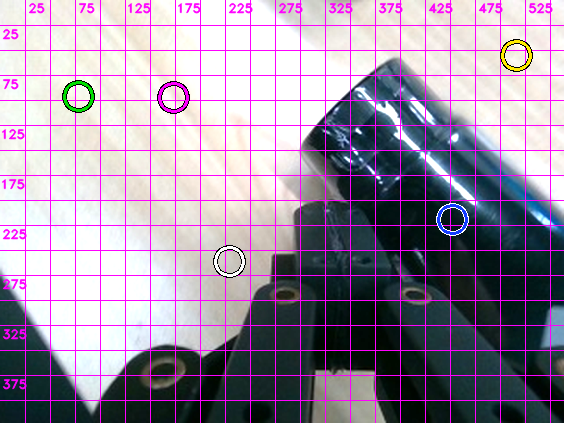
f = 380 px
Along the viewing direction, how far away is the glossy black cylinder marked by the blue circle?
3.3 inches
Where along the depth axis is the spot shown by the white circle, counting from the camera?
5.1 inches
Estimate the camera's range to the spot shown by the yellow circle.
5.0 inches
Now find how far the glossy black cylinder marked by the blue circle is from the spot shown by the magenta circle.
4.2 inches
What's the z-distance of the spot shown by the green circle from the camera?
5.8 inches
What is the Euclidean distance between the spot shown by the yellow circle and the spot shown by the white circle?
4.7 inches
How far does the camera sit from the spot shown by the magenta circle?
5.6 inches
